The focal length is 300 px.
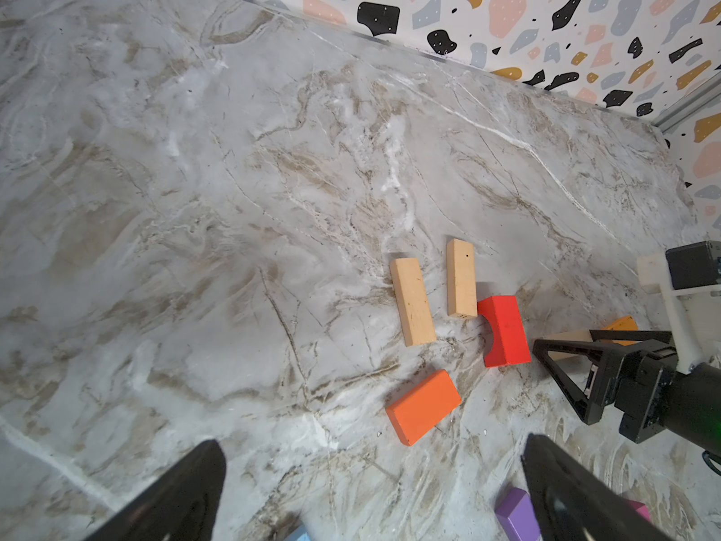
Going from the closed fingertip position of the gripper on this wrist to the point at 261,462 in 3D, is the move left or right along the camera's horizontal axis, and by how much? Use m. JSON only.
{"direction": "left", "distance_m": 0.072}

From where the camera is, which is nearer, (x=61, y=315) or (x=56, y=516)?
(x=56, y=516)

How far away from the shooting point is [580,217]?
419 millimetres

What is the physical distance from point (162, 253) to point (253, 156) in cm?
11.2

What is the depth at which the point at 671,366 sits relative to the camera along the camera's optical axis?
217 millimetres

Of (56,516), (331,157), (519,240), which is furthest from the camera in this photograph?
(519,240)

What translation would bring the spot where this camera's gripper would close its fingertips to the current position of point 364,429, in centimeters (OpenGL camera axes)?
(0.0, -6.3, -14.5)

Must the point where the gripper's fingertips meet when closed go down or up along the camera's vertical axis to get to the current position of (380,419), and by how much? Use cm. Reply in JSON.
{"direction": "down", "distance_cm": 5.9}

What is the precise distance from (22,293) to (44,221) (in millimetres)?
48

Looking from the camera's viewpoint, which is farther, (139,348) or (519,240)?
(519,240)

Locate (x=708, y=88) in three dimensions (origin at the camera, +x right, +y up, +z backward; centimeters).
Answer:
(67.6, 33.0, -57.0)

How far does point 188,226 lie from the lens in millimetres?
249

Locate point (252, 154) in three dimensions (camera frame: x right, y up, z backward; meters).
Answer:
(-0.097, 0.098, -0.288)

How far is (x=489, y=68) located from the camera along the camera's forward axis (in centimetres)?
49.5

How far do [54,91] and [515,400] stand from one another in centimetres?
46.0

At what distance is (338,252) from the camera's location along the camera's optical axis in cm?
28.2

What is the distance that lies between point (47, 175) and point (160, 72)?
12.3 centimetres

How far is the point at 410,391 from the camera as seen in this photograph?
24.9cm

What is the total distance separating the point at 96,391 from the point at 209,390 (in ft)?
0.208

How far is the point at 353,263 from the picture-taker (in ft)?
0.931

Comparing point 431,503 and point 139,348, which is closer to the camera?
point 139,348

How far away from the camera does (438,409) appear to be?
9.65 inches

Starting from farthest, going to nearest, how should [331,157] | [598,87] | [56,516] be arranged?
[598,87] > [331,157] > [56,516]

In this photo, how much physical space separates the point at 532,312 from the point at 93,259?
397 millimetres

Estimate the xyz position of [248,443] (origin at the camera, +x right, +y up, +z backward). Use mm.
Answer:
(-76, -112, -211)

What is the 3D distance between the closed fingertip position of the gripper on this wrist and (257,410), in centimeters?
15.5

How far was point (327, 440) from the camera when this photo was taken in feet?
0.742
